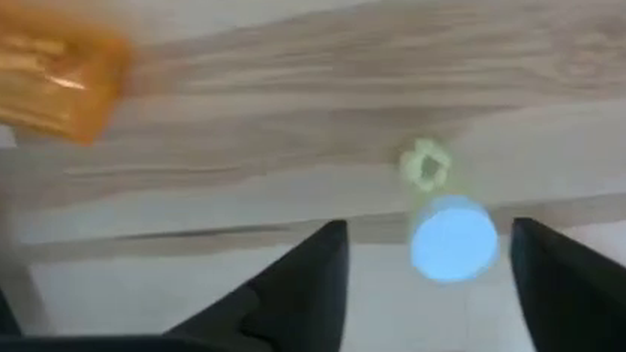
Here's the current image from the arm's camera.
(1) Tapping the large white cap at (456, 232) on its left edge sends it which way, away from the centre or toward the centre of the image?
Solution: away from the centre
(2) If the small bottle at (6, 63) stays put and the large white cap at (456, 232) is nudged sideways toward it, is the large white cap at (456, 232) nudged left or right?
Solution: left
(3) Which way does the small bottle at (6, 63) travel if it's shoved inward, toward the photo's middle, right or left?
Solution: right
